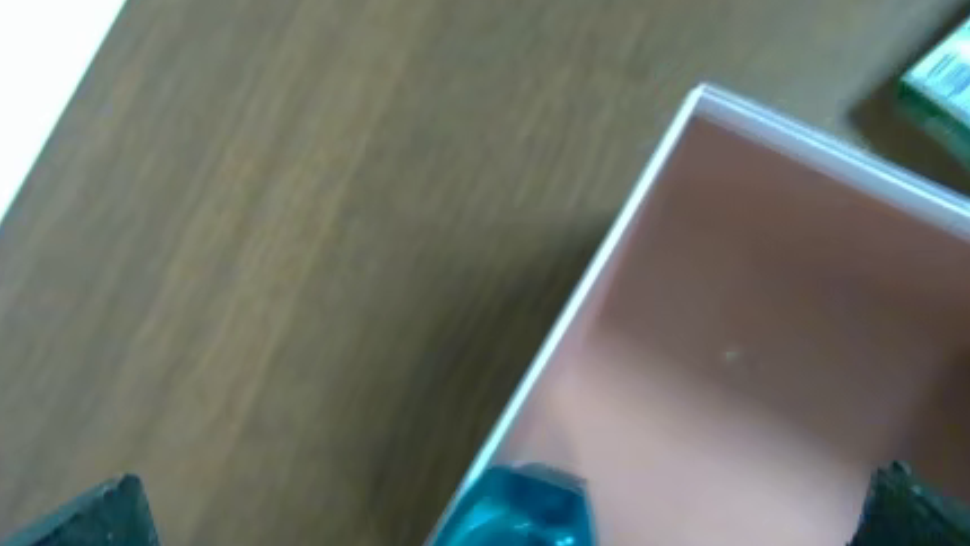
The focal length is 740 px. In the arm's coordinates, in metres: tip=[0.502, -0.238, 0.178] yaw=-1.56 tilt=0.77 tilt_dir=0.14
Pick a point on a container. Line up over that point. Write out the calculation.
Container: pixel (822, 328)
Going straight down, the gripper lands at: (569, 496)
Offset right in the picture ≈ 0.096 m
Offset up in the picture ≈ 0.061 m
Picture right, in the arm's axes = (cos(yaw), sin(yaw)) = (cos(-1.56), sin(-1.56)) = (0.011, -1.000)
Picture up, in the arm's axes = (-sin(yaw), cos(yaw)) = (1.000, 0.011)
Move = offset right · picture right + offset up · picture up = 0.096 · (0.011, -1.000) + 0.061 · (1.000, 0.011) = (0.062, -0.095) m
Goal = tip + move = (0.502, -0.238) + (0.062, -0.095) = (0.564, -0.333) m
Distance to move = √(0.062² + (-0.095)²) = 0.113 m
Already lined up (within 0.02 m)? 0.113 ≥ 0.02, so no
